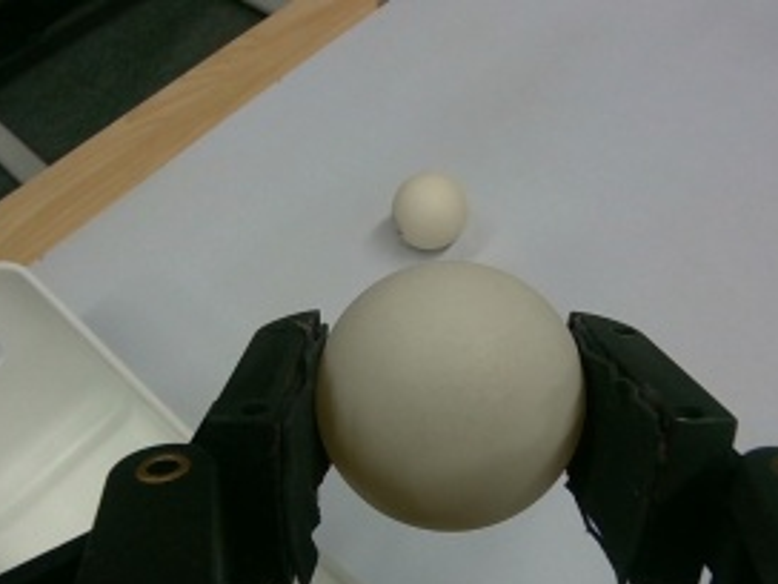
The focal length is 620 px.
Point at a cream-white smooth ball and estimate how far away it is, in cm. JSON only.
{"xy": [450, 379], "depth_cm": 8.5}
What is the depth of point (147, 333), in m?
0.332
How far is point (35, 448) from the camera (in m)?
0.292
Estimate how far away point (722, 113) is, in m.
0.374
